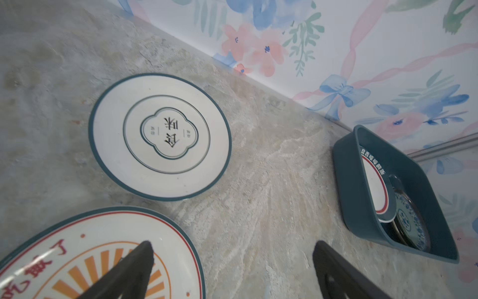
### Which direction, right or left, would you tug the sunburst plate at (98, 233) to get it farther from the middle of the image?
1) right
2) left
2

### Is the emblem plate at (160, 137) neither right of the centre nor in the exact middle of the photo?
1) yes
2) no
1

